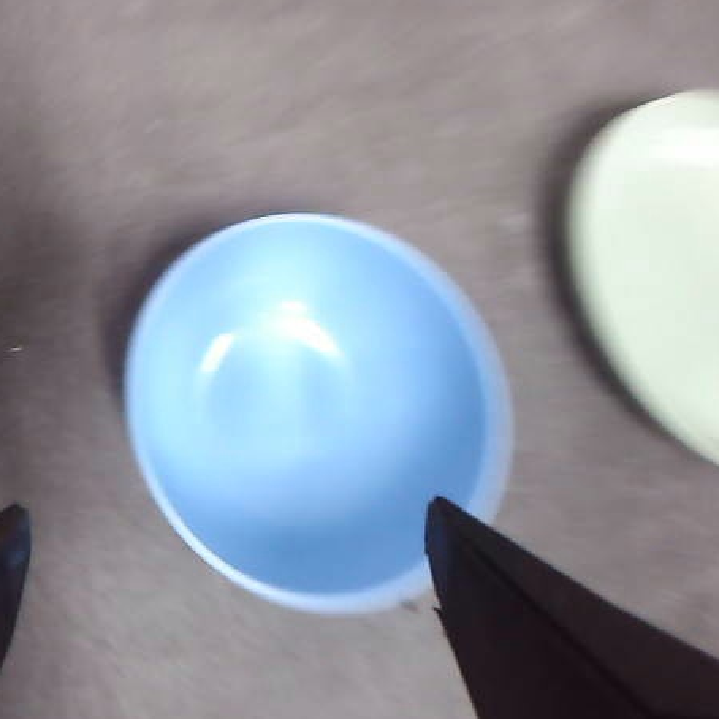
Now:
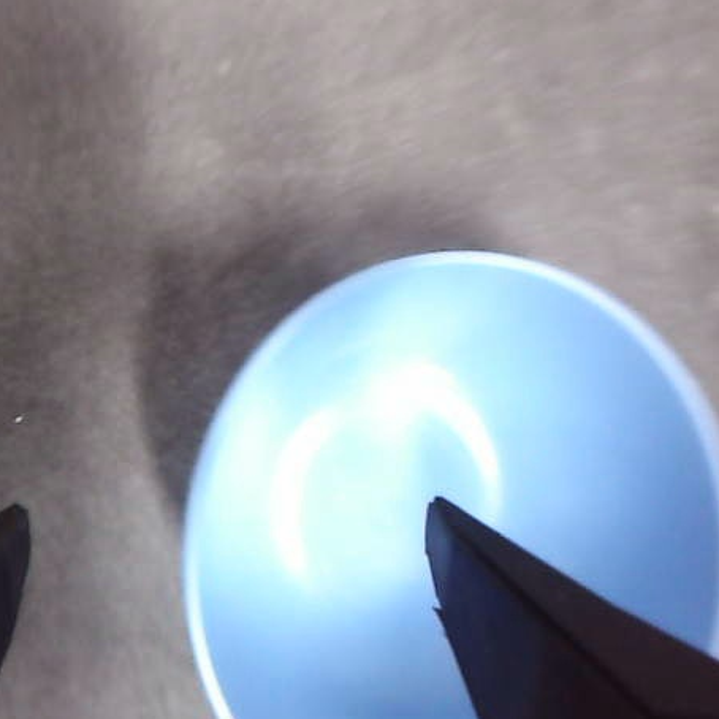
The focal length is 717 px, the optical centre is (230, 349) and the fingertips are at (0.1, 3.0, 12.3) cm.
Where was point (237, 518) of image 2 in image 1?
[170, 404]
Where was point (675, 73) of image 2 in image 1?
[472, 132]
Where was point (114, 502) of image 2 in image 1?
[85, 407]
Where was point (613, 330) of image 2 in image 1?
[415, 279]
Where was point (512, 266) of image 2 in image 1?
[338, 228]
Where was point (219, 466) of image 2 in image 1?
[147, 366]
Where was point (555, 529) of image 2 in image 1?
[381, 412]
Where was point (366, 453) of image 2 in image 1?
[258, 365]
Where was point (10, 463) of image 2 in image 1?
[10, 378]
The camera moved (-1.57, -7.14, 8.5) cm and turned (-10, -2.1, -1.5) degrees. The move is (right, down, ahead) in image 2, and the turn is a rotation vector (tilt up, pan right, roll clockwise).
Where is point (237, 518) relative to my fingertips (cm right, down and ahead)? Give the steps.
Match in image 1: (170, 404)
Lens distortion: small
Corrected for the turn = (170, 404) rotated by (10, 2.1, 1.5) degrees = (197, 277)
Parallax in y = 277 - 518 = -241 px
Pixels from centre = 277 - 349 = -72 px
Depth = (focal length * move down - pixels from centre * move ahead) / parallax = (717 * (-7.14) - (-72) * 8.5) / (-241) = (-5119.38 - (-612)) / (-241) = -4507.38 / (-241) = 18.7 cm
Right of the camera = (x - centre x) * depth / focal length = (237 - 230) * 18.7 / 717 = 0.2 cm
Down from the camera = (y - centre y) * depth / focal length = (518 - 349) * 18.7 / 717 = 4.4 cm
From the fingertips = (right, down, depth) - fingertips = (0.2, 4.4, 18.7) - (0.1, 3.0, 12.3) = (0.1, 1.4, 6.4) cm
Would closing now pinch that exact spot? no
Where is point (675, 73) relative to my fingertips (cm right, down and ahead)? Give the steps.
Match in image 1: (472, 132)
Lens distortion: small
Corrected for the turn = (472, 132) rotated by (10, 2.1, 1.5) degrees = (528, -10)
Parallax in x = 528 - 675 = -147 px
Pixels from centre = 528 - 230 = 298 px
Depth = (focal length * move right - pixels from centre * move ahead) / parallax = (717 * (-1.57) - 298 * 8.5) / (-147) = (-1125.69 - 2533) / (-147) = -3658.69 / (-147) = 24.9 cm
Right of the camera = (x - centre x) * depth / focal length = (675 - 230) * 24.9 / 717 = 15.5 cm
Down from the camera = (y - centre y) * depth / focal length = (73 - 349) * 24.9 / 717 = -9.6 cm
From the fingertips = (right, down, depth) - fingertips = (15.5, -9.6, 24.9) - (0.1, 3.0, 12.3) = (15.4, -12.6, 12.6) cm
Would closing now pinch that exact spot? no
